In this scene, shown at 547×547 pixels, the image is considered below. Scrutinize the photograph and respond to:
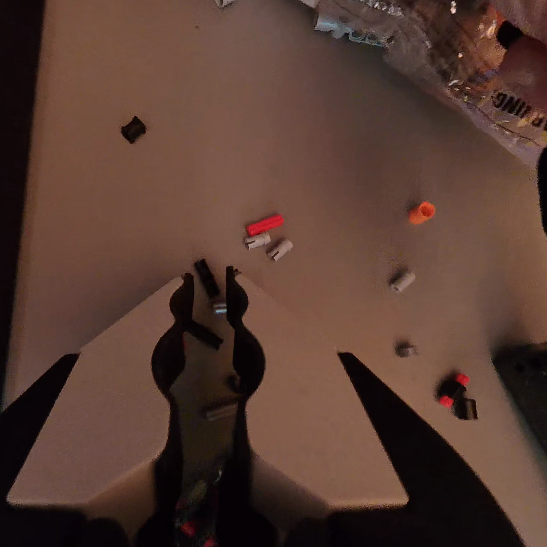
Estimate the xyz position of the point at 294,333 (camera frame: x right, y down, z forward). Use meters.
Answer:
(0.004, 0.016, 0.103)

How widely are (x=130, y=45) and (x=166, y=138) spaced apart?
0.142 feet

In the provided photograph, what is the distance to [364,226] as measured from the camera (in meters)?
0.189

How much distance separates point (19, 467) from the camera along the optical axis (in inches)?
2.31

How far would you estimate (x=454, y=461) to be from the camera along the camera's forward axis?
73 mm

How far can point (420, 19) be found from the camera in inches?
6.97

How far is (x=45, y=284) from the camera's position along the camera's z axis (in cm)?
14.2

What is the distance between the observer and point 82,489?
0.057 metres

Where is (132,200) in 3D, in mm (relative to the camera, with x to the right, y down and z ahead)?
(-59, -29, 160)

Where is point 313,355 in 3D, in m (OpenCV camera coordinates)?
(0.008, 0.020, 0.096)

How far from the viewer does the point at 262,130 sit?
0.601 feet

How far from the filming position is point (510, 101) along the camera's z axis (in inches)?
7.46

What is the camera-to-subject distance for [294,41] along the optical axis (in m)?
0.197
